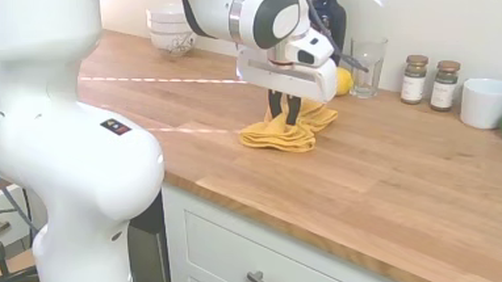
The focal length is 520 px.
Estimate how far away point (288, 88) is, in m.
0.977
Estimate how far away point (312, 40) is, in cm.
91.0
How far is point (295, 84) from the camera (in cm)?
96.3
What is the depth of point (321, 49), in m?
0.898
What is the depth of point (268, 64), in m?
0.973
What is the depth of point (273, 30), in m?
0.805
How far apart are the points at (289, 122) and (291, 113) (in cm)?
2.3
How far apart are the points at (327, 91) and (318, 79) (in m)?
0.029
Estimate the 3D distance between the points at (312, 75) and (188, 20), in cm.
24.0
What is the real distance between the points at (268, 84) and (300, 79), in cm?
7.4
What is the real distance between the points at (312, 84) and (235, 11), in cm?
21.5
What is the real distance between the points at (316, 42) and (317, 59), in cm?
4.0
